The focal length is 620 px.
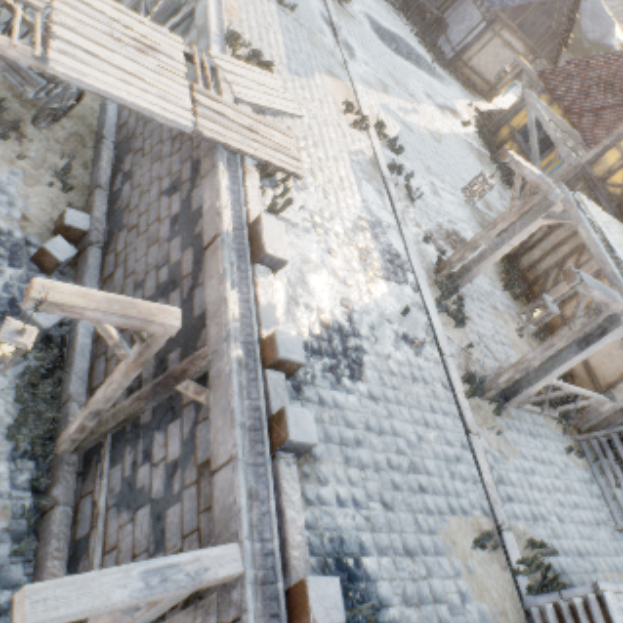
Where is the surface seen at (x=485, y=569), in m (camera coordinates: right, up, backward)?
(2.33, -3.27, -8.62)

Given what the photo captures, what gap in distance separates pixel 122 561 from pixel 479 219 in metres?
11.4

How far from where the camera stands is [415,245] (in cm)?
1261

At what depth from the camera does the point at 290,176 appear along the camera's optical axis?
34.4ft

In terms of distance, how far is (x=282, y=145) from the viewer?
1078 cm

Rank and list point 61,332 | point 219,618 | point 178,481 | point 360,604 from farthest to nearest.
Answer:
point 61,332
point 178,481
point 360,604
point 219,618

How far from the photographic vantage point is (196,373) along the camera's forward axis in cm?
838

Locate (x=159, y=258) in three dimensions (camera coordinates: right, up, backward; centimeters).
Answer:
(-223, 90, -1020)

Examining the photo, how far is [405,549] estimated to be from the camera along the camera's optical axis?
7.92m

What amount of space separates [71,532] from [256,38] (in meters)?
9.69

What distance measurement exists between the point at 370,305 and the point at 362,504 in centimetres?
337

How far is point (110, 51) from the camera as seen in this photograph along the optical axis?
9140 millimetres

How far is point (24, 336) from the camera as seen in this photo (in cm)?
712

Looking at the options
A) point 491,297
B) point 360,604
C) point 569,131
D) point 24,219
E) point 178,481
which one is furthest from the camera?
point 569,131

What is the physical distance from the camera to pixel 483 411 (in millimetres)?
10736

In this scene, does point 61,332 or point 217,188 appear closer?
point 217,188

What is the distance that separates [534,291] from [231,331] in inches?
368

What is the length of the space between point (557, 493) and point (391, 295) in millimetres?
4371

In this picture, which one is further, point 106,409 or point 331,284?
point 331,284

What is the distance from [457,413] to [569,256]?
6175 millimetres

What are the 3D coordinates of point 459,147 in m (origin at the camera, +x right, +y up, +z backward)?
(4.64, 5.15, -18.63)

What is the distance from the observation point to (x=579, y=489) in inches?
447

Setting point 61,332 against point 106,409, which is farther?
point 61,332
